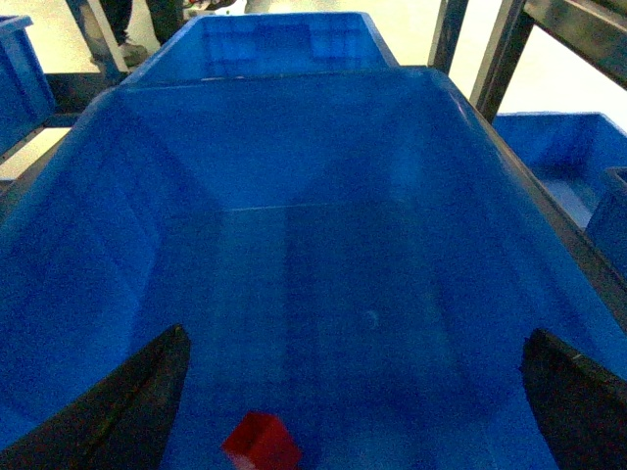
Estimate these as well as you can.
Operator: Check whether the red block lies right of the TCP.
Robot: no
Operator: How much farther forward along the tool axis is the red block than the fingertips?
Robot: 0.070 m
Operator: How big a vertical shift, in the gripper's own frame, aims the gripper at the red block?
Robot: 0.156 m down
